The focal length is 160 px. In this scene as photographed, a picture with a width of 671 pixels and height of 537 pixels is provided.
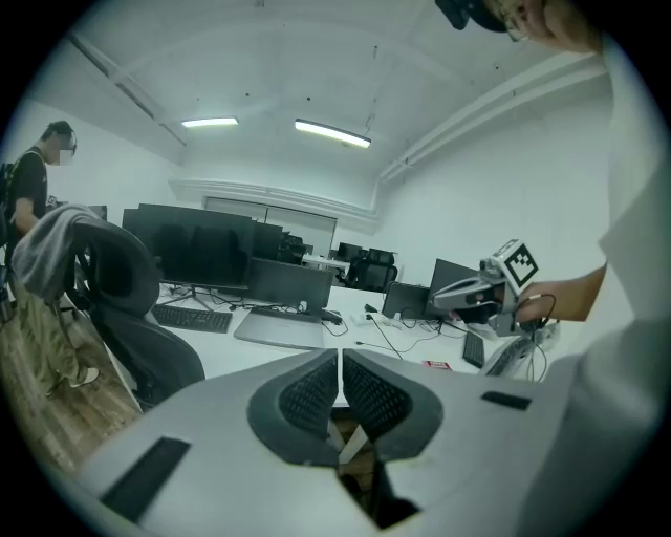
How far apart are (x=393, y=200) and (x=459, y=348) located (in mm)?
3296

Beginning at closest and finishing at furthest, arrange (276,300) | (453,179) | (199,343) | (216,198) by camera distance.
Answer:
(199,343) → (276,300) → (453,179) → (216,198)

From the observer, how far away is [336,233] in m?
4.010

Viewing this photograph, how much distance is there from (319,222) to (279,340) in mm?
3762

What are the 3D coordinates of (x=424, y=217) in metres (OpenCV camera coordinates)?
(1.395, -0.822, 2.274)

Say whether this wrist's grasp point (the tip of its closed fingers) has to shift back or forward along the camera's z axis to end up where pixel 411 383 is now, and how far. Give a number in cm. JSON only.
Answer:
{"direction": "back", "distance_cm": 5.2}

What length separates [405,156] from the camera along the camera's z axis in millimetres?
2273

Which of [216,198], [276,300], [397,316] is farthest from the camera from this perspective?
[216,198]

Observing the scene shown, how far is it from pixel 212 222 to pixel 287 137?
359.4cm

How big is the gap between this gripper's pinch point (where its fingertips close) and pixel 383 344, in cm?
71.8

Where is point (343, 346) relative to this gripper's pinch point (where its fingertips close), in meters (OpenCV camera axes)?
(0.020, 0.291, 0.544)

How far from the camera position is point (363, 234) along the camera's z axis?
4.047m

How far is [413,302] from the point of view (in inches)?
39.69

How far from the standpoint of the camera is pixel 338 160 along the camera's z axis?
10.631 feet

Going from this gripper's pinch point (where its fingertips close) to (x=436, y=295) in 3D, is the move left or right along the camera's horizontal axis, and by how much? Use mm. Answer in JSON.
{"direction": "right", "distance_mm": 180}

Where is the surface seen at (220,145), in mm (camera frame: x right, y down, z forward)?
(-2966, -3160, 2850)

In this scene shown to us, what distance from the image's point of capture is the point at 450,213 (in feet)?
5.814

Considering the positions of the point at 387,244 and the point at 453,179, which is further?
the point at 387,244

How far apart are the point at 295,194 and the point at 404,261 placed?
2690 mm

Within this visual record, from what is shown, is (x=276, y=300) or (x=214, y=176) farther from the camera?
(x=214, y=176)

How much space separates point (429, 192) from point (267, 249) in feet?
8.325

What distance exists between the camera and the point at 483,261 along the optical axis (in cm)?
23.9

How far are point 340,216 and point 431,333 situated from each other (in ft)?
11.491

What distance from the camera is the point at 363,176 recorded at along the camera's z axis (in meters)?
3.371

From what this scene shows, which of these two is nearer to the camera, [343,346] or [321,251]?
[343,346]

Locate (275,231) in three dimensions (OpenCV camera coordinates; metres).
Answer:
(-0.414, -0.253, 1.003)

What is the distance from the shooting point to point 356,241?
4069mm
